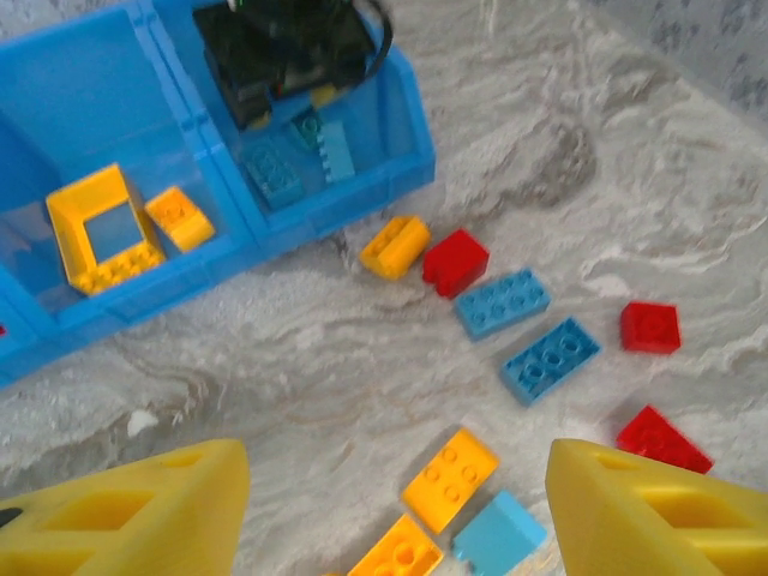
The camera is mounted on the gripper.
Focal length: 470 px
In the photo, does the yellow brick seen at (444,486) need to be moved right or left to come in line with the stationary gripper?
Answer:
left
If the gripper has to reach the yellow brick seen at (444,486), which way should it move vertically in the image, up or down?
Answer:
down
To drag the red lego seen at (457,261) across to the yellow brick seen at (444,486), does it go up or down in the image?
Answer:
down
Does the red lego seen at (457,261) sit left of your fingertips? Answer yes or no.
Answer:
no
